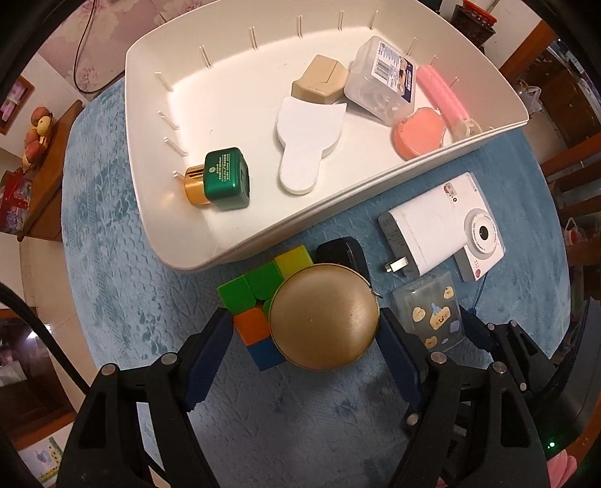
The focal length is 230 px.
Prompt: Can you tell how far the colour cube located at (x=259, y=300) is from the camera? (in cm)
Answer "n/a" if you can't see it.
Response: Around 12.0 centimeters.

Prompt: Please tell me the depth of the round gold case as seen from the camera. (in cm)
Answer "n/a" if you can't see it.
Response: Around 10.2 centimeters.

